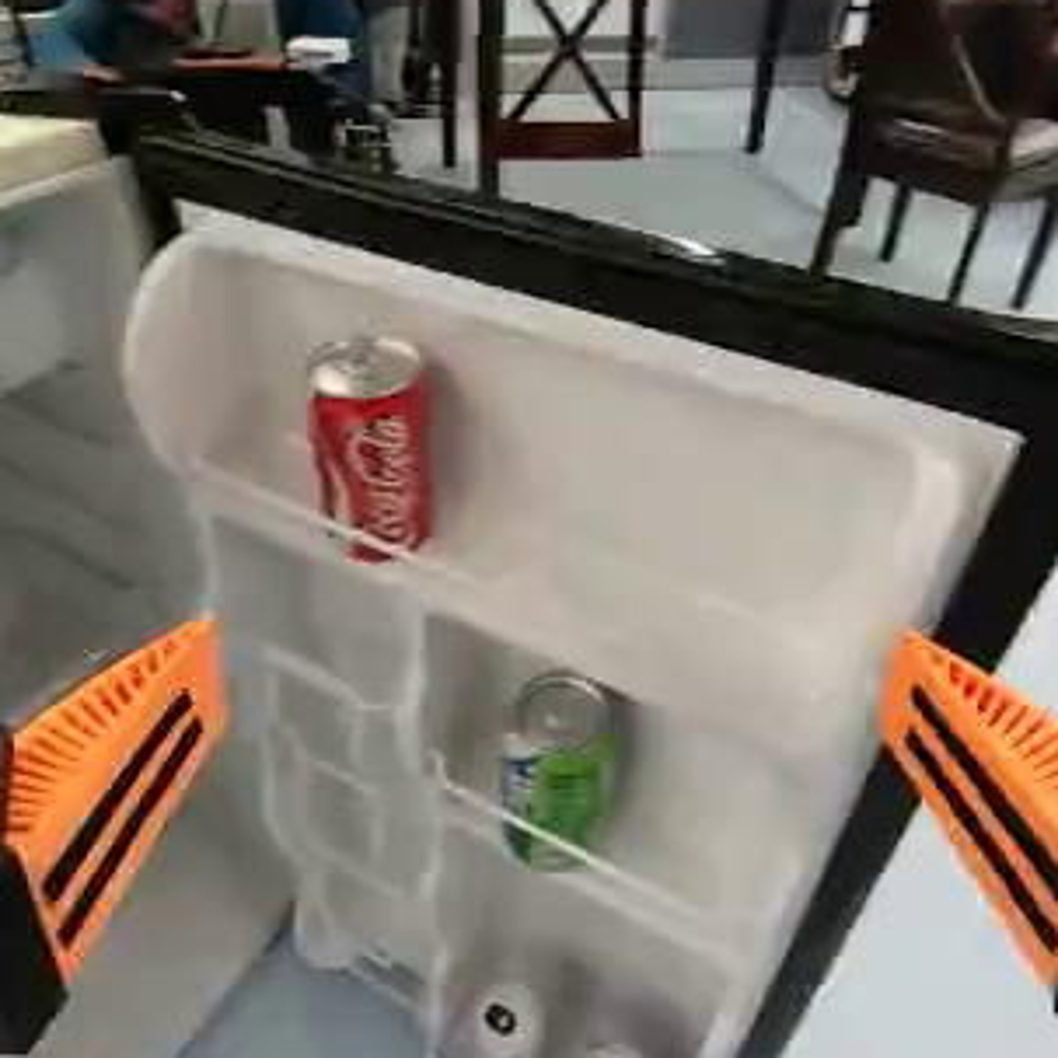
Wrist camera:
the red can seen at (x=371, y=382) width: 5 cm
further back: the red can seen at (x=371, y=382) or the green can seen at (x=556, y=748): the green can
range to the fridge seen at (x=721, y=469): 36 cm
